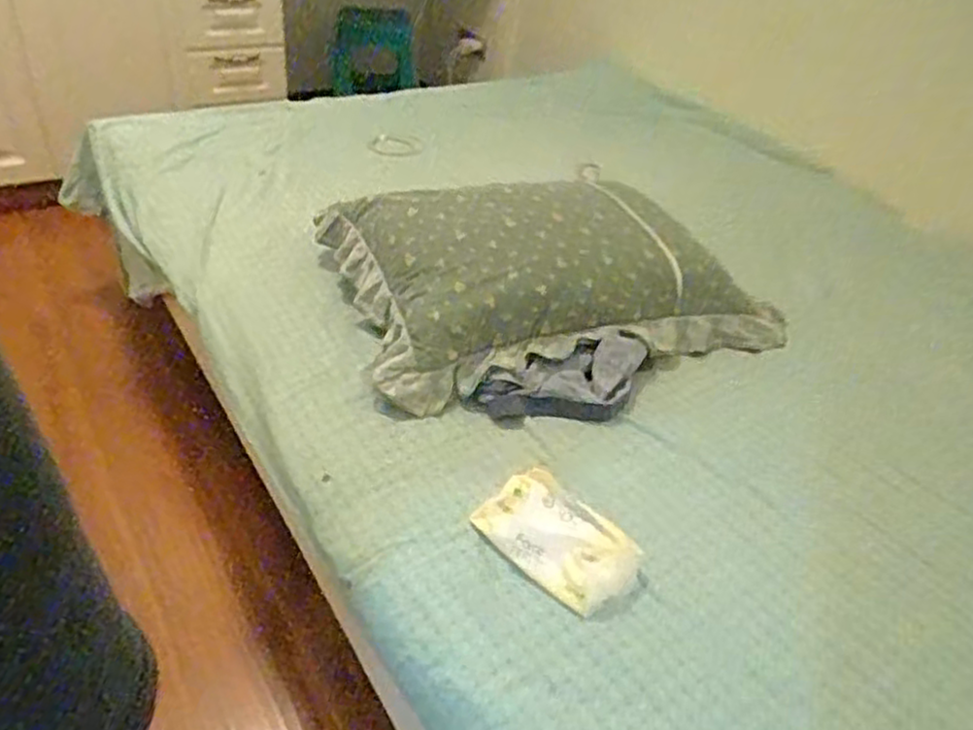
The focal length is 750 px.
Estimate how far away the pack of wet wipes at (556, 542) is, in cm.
82.3
